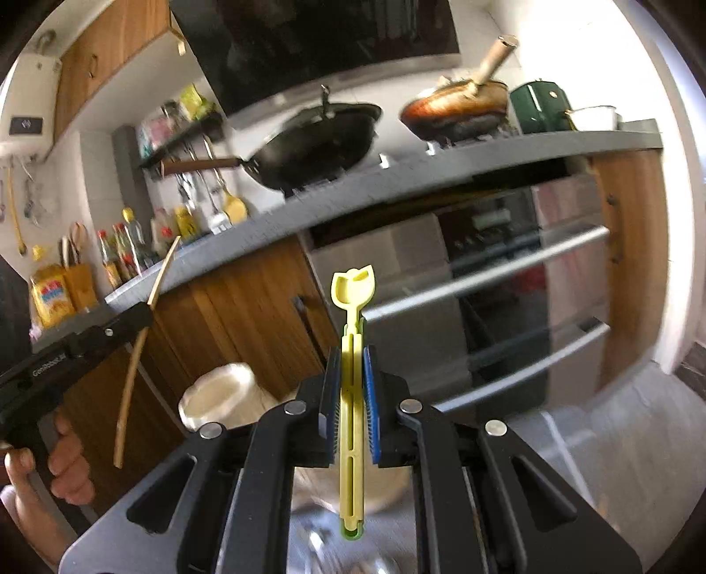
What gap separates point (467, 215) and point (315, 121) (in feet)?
1.136

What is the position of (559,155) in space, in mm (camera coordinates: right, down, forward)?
(352, -224, 312)

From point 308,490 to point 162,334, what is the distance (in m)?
0.436

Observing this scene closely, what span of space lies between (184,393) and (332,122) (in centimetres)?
66.0

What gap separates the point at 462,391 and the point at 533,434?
26.7 centimetres

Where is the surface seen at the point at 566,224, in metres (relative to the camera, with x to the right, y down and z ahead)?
(0.400, -0.120, 0.371)

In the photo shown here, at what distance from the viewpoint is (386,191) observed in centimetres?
34.3

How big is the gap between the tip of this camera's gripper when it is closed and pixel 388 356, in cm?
33.4

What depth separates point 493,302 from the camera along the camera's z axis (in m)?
0.418

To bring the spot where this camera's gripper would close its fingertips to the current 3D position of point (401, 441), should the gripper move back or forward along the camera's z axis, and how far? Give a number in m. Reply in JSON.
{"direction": "back", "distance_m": 0.060}

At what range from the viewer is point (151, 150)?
28.54 inches

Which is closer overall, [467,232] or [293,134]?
[467,232]

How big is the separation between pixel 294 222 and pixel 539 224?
15.93 inches

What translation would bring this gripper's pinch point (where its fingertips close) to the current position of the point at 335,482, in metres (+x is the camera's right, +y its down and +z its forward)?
(-0.012, 0.110, 0.039)

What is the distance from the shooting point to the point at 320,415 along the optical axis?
0.253 ft

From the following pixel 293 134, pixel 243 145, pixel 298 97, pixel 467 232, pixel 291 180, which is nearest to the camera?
pixel 467 232

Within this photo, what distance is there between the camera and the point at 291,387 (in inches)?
18.54

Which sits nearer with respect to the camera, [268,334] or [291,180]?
[268,334]

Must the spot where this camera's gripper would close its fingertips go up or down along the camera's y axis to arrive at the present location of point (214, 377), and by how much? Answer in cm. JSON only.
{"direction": "down", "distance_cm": 5.2}

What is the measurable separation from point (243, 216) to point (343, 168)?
0.475 meters

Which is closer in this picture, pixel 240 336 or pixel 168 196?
pixel 240 336

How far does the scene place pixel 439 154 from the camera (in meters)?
0.325

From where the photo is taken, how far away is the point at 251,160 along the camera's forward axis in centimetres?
52.8

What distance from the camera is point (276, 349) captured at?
1.466ft

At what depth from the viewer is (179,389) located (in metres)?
0.485

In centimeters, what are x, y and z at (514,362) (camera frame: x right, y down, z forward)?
(32.5, 14.4, 45.3)

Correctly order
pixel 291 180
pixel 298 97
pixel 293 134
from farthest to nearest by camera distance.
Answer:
pixel 298 97, pixel 291 180, pixel 293 134
